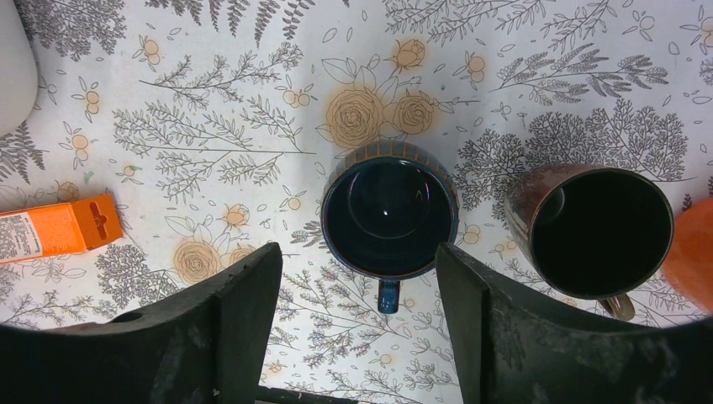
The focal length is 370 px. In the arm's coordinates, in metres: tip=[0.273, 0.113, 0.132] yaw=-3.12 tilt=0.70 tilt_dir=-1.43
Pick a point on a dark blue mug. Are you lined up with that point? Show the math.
Dark blue mug: at (388, 210)
Going straight down, the gripper lands at: (376, 201)
Offset right in the image ≈ 0.009 m
Offset up in the image ≈ -0.007 m
Image right, in the arm's axes = (cos(yaw), sin(yaw)) = (cos(-3.12), sin(-3.12)) = (-1.000, -0.022)
Image up, in the arm's axes = (-sin(yaw), cos(yaw)) = (0.022, -1.000)
Move = offset right × image right + offset up × image up = 0.009 × (-1.000, -0.022) + (-0.007) × (0.022, -1.000) = (-0.009, 0.007) m
Goal = tip + move = (0.273, 0.113) + (-0.009, 0.007) = (0.264, 0.120) m
Distance to move = √((-0.009)² + 0.007²) = 0.011 m
Lined up (within 0.02 m)? 0.011 < 0.02, so yes
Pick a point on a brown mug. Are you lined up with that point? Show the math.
Brown mug: at (597, 231)
Going straight down, the gripper lands at: (376, 201)
Offset right in the image ≈ 0.135 m
Offset up in the image ≈ -0.012 m
Image right, in the arm's axes = (cos(yaw), sin(yaw)) = (cos(-3.12), sin(-3.12)) = (-1.000, -0.022)
Image up, in the arm's axes = (-sin(yaw), cos(yaw)) = (0.022, -1.000)
Move = offset right × image right + offset up × image up = 0.135 × (-1.000, -0.022) + (-0.012) × (0.022, -1.000) = (-0.135, 0.009) m
Goal = tip + move = (0.273, 0.113) + (-0.135, 0.009) = (0.138, 0.122) m
Distance to move = √((-0.135)² + 0.009²) = 0.135 m
Lined up (within 0.02 m)? 0.135 ≥ 0.02, so no
